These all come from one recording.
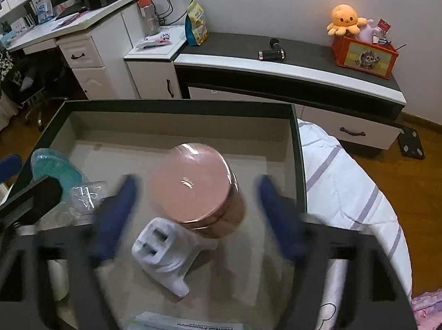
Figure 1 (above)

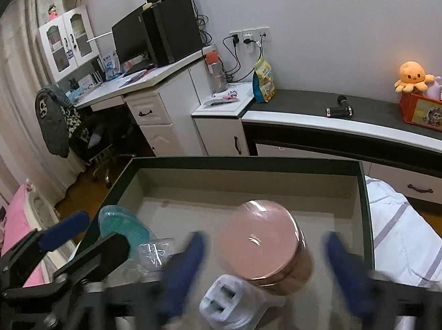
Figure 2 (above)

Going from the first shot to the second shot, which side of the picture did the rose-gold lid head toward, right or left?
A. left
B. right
B
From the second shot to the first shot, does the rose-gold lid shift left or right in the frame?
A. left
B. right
A
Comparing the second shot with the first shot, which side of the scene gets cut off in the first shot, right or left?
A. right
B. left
B
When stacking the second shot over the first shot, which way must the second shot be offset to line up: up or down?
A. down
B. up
B
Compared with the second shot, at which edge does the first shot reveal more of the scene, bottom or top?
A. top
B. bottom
B
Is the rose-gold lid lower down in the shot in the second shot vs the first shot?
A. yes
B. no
A
